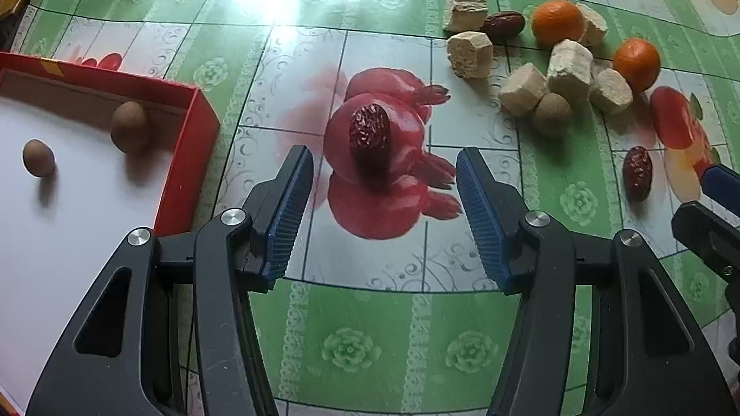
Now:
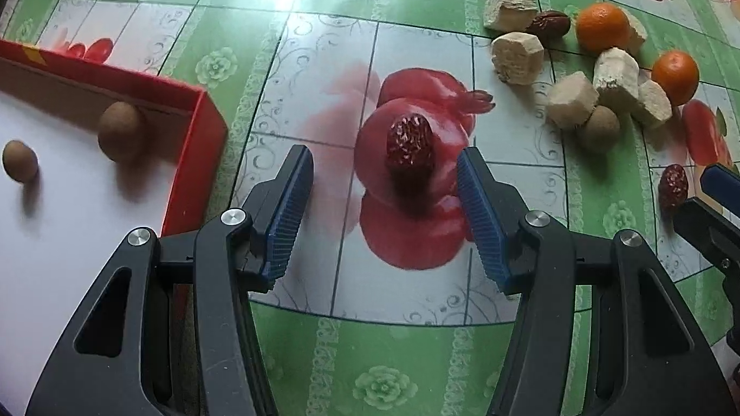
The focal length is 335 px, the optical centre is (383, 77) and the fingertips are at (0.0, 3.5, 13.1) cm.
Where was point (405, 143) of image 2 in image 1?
[363, 127]
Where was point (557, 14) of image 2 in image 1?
[511, 13]
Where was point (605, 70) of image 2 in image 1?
[556, 60]
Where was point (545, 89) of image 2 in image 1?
[500, 82]
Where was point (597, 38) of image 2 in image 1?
[551, 33]
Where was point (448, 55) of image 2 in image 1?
[408, 56]
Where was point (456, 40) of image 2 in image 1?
[417, 43]
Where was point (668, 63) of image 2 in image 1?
[627, 51]
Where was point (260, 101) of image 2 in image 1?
[246, 100]
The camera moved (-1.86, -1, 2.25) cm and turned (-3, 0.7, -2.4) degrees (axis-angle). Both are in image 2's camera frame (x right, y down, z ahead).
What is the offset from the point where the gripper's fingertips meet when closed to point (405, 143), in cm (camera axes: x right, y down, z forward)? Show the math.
In image 1: (363, 127)
Lens distortion: small
Corrected for the turn = (363, 127) rotated by (3, -0.7, 2.4) degrees = (357, 108)
Disparity in x = 357 - 405 = -48 px
Pixels from centre = 357 - 383 = -26 px
Depth = (focal length * move right - pixels from centre * move ahead) / disparity = (335 * (-1.86) - (-26) * 2.25) / (-48) = (-623.1 - (-58.5)) / (-48) = -564.6 / (-48) = 11.8 cm
Right of the camera = (x - centre x) * depth / focal length = (405 - 383) * 11.8 / 335 = 0.8 cm
Down from the camera = (y - centre y) * depth / focal length = (143 - 77) * 11.8 / 335 = 2.3 cm
Offset = (right, down, depth) - fingertips = (0.8, 2.3, 11.8) - (0.0, 3.5, 13.1) = (0.8, -1.2, -1.3) cm
Would closing now pinch that exact spot? maybe
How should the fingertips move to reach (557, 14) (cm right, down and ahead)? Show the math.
In image 1: (511, 13)
Lens distortion: too large to triangulate
Depth by eye: about 15.8 cm
Right of the camera: about 9.3 cm
Down from the camera: about -3.3 cm
Offset = (right, down, depth) - fingertips = (9.3, -3.3, 15.8) - (0.0, 3.5, 13.1) = (9.3, -6.8, 2.7) cm
Would closing now pinch that exact spot? no
